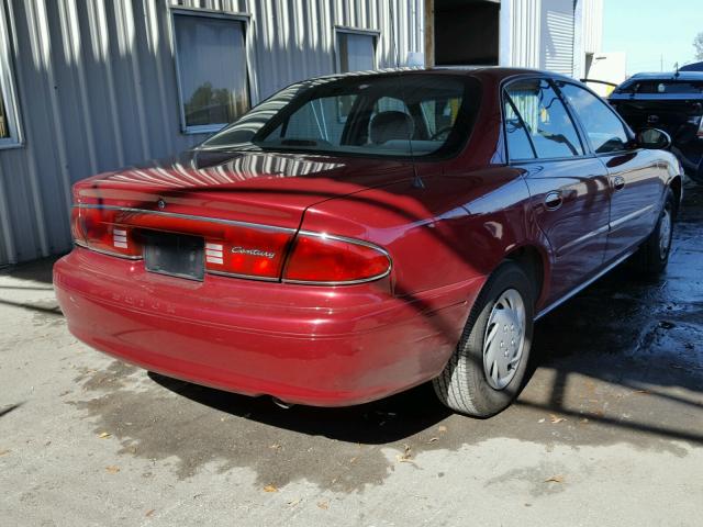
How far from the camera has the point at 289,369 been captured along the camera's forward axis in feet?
8.11

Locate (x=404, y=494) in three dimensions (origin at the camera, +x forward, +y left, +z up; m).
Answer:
(2.66, -0.21, -0.89)

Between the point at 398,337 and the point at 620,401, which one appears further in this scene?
the point at 620,401

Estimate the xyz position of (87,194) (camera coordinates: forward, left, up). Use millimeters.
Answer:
(3121, 1191, 310)

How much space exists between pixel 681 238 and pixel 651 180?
250 centimetres

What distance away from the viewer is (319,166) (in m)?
3.04

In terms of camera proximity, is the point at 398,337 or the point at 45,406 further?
the point at 45,406

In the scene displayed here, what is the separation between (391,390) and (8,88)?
498 centimetres

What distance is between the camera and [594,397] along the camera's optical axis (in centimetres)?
348

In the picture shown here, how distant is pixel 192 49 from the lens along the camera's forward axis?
301 inches

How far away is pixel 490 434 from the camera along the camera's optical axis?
3123 mm

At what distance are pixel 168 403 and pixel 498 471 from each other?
5.47ft

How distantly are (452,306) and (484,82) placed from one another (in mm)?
1314

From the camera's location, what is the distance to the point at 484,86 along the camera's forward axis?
3.42m

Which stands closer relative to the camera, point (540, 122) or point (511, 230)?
point (511, 230)

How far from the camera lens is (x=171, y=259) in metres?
2.78

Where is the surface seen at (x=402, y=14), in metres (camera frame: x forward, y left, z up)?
(10.83, -0.80, 3.89)

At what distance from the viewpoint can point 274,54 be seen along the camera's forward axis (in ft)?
28.0

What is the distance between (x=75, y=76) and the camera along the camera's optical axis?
644 centimetres

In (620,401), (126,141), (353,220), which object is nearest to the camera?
(353,220)

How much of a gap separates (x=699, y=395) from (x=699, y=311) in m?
1.47

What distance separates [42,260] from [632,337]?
5.06m

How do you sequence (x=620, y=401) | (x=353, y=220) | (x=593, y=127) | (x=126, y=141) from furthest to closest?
(x=126, y=141) → (x=593, y=127) → (x=620, y=401) → (x=353, y=220)
